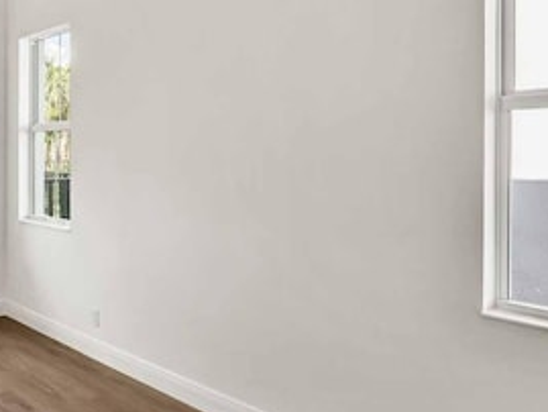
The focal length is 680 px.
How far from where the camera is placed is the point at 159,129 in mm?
3665

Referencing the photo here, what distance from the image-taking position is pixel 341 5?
2.78 metres

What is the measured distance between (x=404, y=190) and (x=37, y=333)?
3068mm

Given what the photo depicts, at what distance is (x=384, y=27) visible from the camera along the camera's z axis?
8.74ft

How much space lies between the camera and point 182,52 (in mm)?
3479

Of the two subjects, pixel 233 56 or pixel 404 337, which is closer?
pixel 404 337

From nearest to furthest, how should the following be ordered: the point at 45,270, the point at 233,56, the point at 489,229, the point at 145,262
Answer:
the point at 489,229
the point at 233,56
the point at 145,262
the point at 45,270

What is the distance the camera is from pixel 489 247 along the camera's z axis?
8.21 feet

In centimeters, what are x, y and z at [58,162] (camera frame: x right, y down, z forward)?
(-154, -31, 468)

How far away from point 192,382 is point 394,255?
140cm

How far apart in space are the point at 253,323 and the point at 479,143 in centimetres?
133

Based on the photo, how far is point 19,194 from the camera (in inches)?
194

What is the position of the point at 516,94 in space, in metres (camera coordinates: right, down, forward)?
(0.79, -0.38, 2.44)

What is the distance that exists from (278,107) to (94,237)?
1.72 m

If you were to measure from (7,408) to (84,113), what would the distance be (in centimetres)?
183

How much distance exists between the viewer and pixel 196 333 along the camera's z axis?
11.5 feet

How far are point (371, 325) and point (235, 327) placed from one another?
0.76m

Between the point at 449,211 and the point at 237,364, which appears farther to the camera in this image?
the point at 237,364

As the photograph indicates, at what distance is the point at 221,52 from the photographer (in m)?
3.28

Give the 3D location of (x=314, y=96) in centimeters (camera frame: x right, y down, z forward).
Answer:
(16, -46, 290)

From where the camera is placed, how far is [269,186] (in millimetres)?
3109

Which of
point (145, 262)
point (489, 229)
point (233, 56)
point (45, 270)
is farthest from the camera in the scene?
point (45, 270)

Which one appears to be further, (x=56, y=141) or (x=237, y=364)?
(x=56, y=141)
